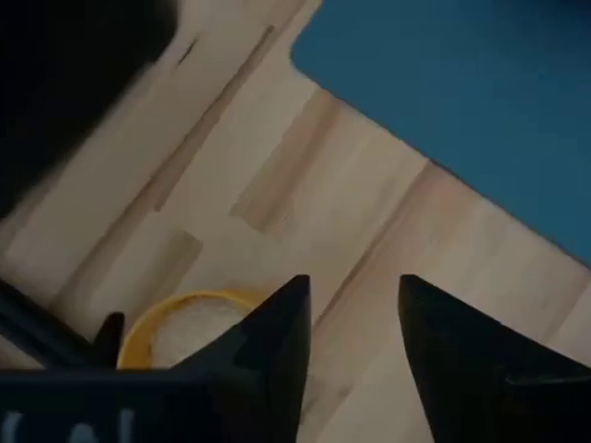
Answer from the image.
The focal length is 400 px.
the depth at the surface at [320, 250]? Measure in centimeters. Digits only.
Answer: 27.0
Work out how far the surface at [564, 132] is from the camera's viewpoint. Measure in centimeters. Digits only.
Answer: 26.0
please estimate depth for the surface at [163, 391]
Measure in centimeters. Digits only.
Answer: 3.5
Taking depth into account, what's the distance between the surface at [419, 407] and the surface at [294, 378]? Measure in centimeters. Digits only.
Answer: 22.5
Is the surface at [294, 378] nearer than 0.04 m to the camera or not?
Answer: no
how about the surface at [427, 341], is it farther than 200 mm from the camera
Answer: no
